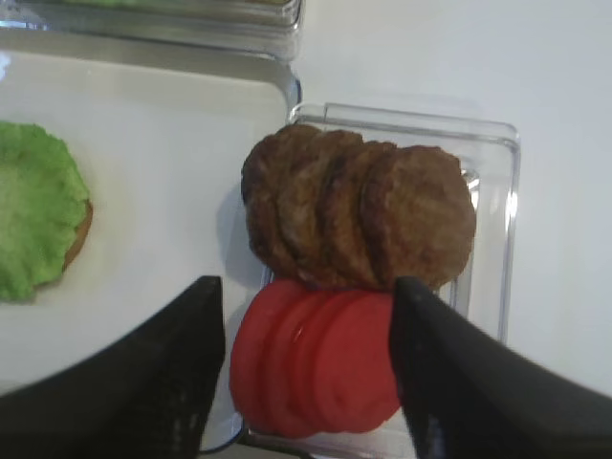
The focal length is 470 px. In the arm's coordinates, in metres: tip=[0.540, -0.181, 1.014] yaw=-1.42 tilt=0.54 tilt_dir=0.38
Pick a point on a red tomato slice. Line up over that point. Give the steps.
Red tomato slice: at (279, 294)
Where the gripper would land: (338, 297)
Offset right in the image ≈ -0.032 m
Offset up in the image ≈ 0.002 m
Image right, in the arm's axes = (cos(yaw), sin(yaw)) = (cos(-1.42), sin(-1.42)) = (0.150, -0.989)
Image up, in the arm's axes = (-sin(yaw), cos(yaw)) = (0.989, 0.150)
Move = offset right × image right + offset up × image up = -0.032 × (0.150, -0.989) + 0.002 × (0.989, 0.150) = (-0.003, 0.032) m
New position = tip + move = (0.540, -0.181) + (-0.003, 0.032) = (0.537, -0.149) m
Length of the move = √((-0.003)² + 0.032²) = 0.032 m
Already lined up (within 0.02 m)? 0.032 ≥ 0.02, so no
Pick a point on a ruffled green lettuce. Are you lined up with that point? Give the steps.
Ruffled green lettuce: at (43, 190)
Where the gripper would land: (338, 297)
Offset right in the image ≈ -0.188 m
Offset up in the image ≈ 0.065 m
Image right, in the arm's axes = (cos(yaw), sin(yaw)) = (cos(-1.42), sin(-1.42)) = (0.150, -0.989)
Image up, in the arm's axes = (-sin(yaw), cos(yaw)) = (0.989, 0.150)
Move = offset right × image right + offset up × image up = -0.188 × (0.150, -0.989) + 0.065 × (0.989, 0.150) = (0.036, 0.196) m
New position = tip + move = (0.540, -0.181) + (0.036, 0.196) = (0.576, 0.015) m
Length of the move = √(0.036² + 0.196²) = 0.199 m
Lined up (within 0.02 m)? 0.199 ≥ 0.02, so no
